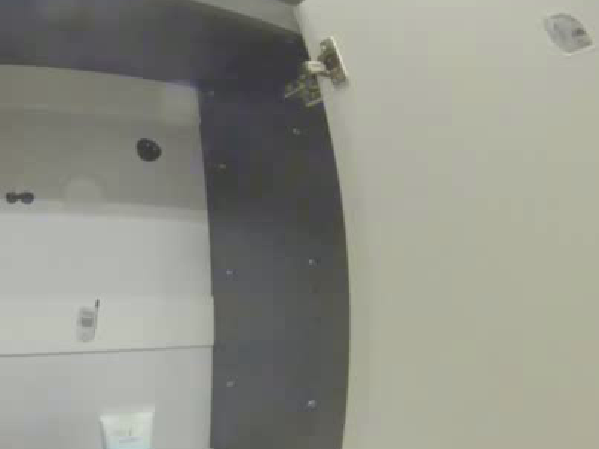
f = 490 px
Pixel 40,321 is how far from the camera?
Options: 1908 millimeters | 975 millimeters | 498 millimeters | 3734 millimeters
498 millimeters
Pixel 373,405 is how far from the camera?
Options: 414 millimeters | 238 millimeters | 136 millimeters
414 millimeters
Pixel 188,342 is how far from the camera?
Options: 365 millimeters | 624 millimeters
624 millimeters
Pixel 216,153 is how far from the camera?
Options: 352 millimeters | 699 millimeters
699 millimeters
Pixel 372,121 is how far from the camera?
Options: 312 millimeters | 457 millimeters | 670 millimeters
457 millimeters
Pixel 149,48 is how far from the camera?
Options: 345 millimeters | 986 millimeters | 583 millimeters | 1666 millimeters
583 millimeters
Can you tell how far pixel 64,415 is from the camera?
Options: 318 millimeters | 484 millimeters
484 millimeters
